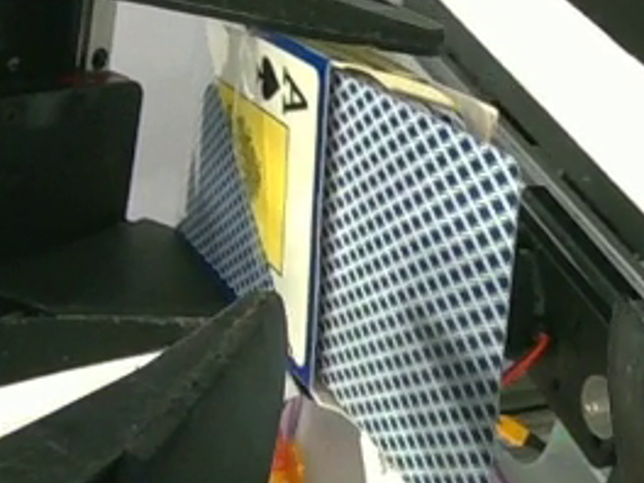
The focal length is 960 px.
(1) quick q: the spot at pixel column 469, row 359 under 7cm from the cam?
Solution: no
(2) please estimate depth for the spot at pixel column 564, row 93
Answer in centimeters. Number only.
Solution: 47.4
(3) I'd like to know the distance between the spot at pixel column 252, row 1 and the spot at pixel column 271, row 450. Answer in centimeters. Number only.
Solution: 9.3
